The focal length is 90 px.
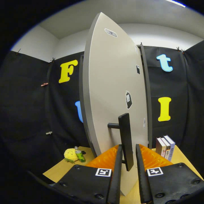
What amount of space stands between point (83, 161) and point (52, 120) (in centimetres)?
64.5

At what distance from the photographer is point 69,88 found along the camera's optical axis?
0.98m

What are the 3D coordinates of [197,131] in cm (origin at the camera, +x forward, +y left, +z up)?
(53.4, -98.5, -37.5)

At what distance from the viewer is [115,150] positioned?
0.11 meters

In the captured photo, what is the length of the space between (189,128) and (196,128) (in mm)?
102

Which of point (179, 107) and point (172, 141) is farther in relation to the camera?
point (179, 107)

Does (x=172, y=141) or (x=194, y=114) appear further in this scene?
(x=194, y=114)

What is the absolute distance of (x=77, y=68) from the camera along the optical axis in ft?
3.16

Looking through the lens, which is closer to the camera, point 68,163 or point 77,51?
point 68,163

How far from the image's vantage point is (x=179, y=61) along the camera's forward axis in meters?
0.71

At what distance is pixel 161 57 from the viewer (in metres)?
0.77

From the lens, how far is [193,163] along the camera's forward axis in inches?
16.75

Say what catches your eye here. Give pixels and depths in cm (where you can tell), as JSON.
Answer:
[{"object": "wooden tabletop", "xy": [58, 169]}, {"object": "grey shoe cabinet door", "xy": [112, 84]}, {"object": "small green bottle", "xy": [80, 155], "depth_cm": 64.0}]

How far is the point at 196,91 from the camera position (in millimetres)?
587

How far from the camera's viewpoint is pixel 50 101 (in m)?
1.03

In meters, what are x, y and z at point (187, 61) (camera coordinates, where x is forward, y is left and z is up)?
(0.639, -0.950, 0.594)

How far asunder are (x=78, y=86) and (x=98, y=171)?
0.96 metres

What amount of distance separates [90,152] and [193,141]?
1173 millimetres
